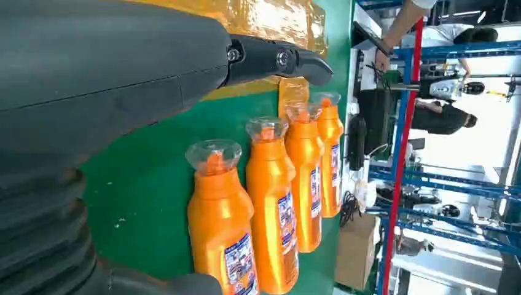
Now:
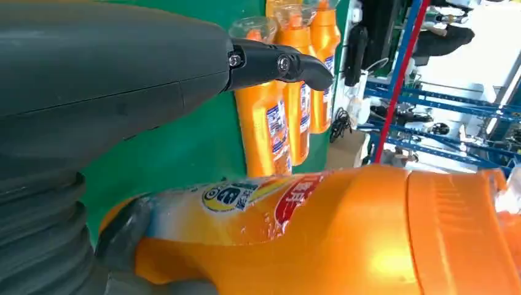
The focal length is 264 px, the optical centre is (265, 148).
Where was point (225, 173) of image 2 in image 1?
hidden
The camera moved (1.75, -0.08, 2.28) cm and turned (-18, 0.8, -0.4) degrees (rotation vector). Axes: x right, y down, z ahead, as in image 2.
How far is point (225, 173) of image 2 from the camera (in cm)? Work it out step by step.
Same point in image 1: hidden, so can't triangulate
Estimated depth ≈ 43.9 cm
